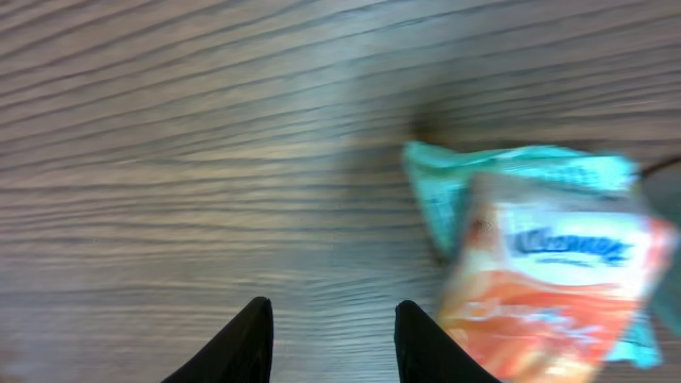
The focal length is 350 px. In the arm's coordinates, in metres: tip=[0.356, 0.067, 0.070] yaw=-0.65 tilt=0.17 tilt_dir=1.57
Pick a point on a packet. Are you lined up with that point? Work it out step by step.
Packet: at (566, 244)
Going straight down, the gripper lands at: (354, 214)
Gap right in the picture ≈ 0.079 m
Gap up in the picture ≈ 0.007 m, after correcting for the viewing angle (in raw pixels, the point is below the landing spot)
Picture right, in the arm's axes = (cos(yaw), sin(yaw)) = (cos(-0.65), sin(-0.65)) = (0.796, -0.605)
Picture up, in the arm's axes = (-sin(yaw), cos(yaw)) = (0.605, 0.796)
Move = gap right × picture right + gap up × picture up = 0.079 × (0.796, -0.605) + 0.007 × (0.605, 0.796) = (0.067, -0.042) m
New position = tip + move = (0.356, 0.067) + (0.067, -0.042) = (0.423, 0.025) m
Length of the move = √(0.067² + (-0.042)²) = 0.079 m
Lined up (within 0.02 m)? 0.079 ≥ 0.02, so no
